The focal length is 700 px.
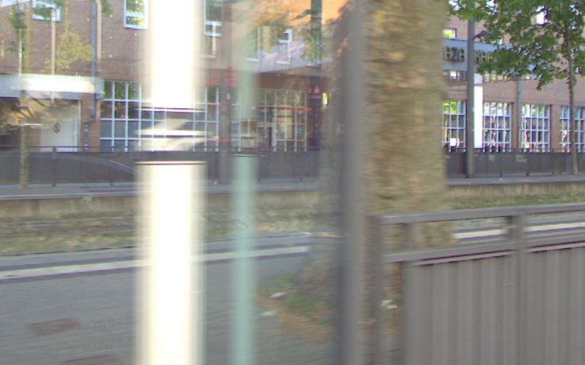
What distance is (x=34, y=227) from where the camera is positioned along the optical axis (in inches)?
423

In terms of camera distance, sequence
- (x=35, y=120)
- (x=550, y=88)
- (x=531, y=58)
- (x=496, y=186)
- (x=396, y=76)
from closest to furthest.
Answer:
1. (x=396, y=76)
2. (x=496, y=186)
3. (x=531, y=58)
4. (x=35, y=120)
5. (x=550, y=88)

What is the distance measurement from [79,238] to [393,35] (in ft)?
21.4

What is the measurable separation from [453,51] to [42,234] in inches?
921

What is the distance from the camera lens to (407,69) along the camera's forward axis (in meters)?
4.86

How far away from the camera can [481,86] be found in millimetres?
42421

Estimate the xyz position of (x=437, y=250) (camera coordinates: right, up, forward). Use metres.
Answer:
(1.02, -0.46, 5.11)

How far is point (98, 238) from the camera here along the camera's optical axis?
9.83m

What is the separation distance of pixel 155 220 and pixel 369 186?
7627 mm

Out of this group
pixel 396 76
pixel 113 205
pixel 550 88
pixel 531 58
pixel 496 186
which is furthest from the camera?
pixel 550 88

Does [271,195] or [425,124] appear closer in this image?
[425,124]

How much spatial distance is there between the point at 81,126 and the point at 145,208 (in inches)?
635

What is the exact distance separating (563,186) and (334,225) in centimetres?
1818

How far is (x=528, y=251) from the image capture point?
7.54 meters

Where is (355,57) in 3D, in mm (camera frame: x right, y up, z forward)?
(217, 421, 2421)

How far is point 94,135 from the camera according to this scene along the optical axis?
28.5 meters

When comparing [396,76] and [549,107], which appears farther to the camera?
[549,107]

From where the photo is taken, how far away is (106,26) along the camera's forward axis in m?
28.6

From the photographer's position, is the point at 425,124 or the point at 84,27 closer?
the point at 425,124

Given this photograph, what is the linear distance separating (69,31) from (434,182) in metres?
25.4

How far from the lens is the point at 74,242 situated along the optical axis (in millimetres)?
9588

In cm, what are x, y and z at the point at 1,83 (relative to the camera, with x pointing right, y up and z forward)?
(-74, 24, 173)

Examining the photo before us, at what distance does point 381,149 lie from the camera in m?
4.89
